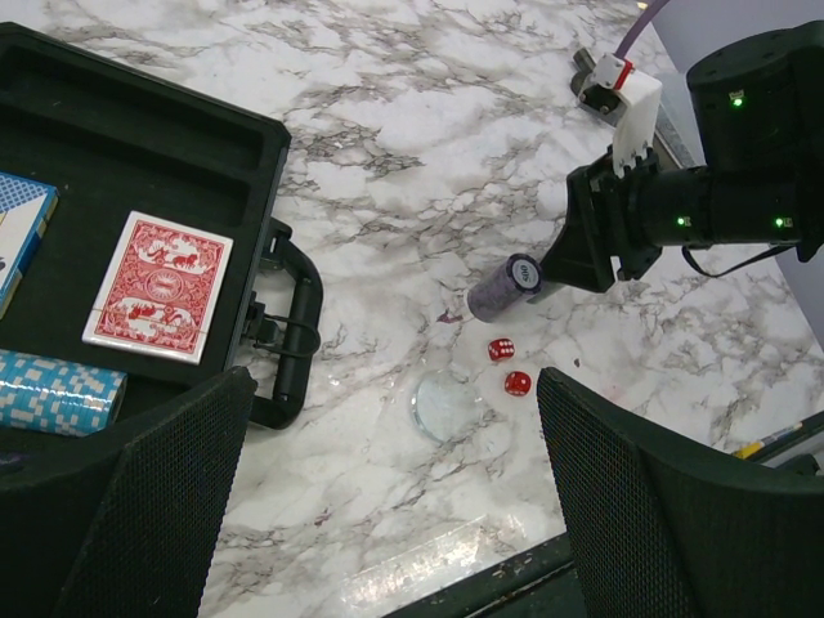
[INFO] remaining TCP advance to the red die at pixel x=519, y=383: 16 cm.
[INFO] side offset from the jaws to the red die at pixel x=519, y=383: 10 cm to the right.
